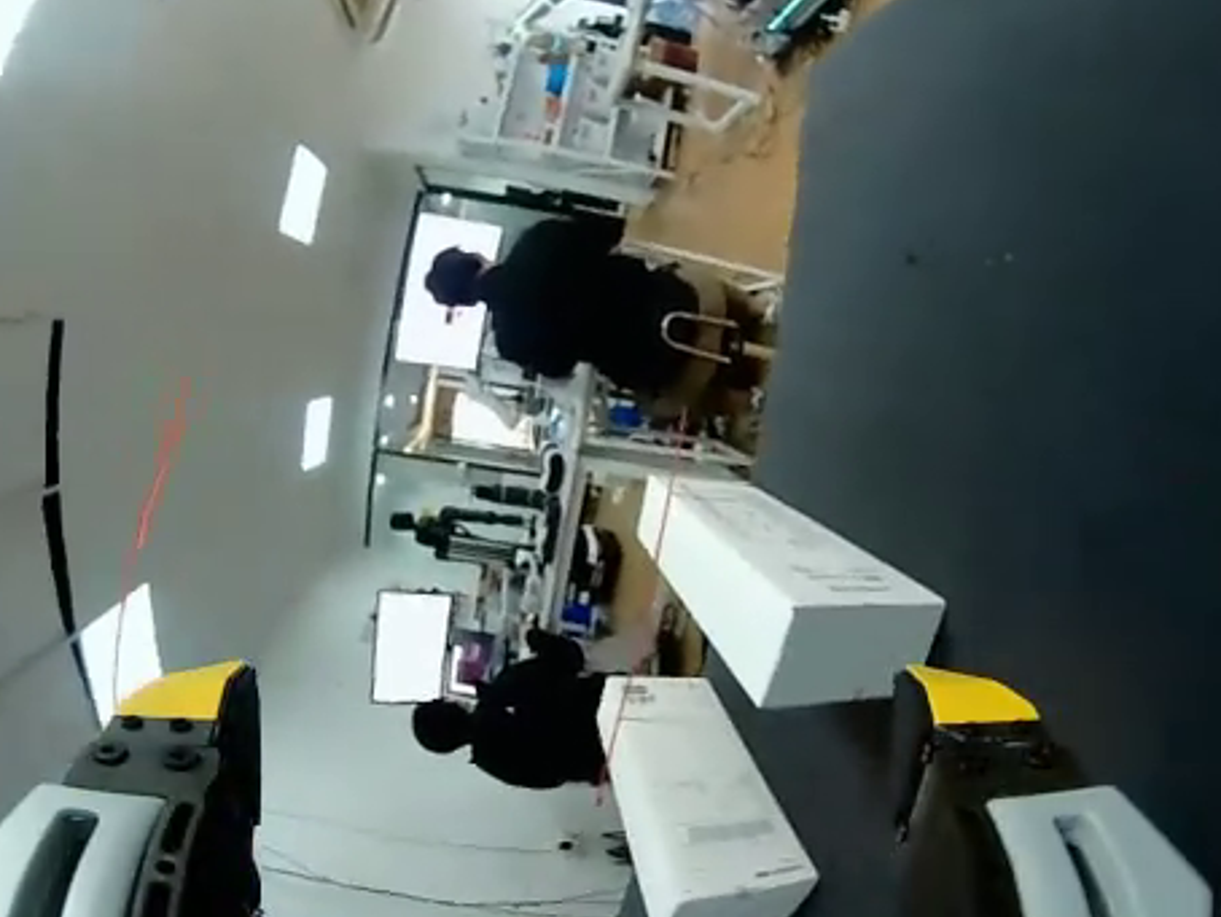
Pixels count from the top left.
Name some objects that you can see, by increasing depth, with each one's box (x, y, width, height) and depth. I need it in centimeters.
- white cardboard box: [637, 476, 307, 231], 24.5 cm
- white workbench: [538, 366, 59, 263], 202.7 cm
- computer monitor: [393, 212, 110, 159], 223.6 cm
- computer monitor: [371, 589, 84, 116], 244.6 cm
- computer monitor: [446, 632, 54, 64], 255.2 cm

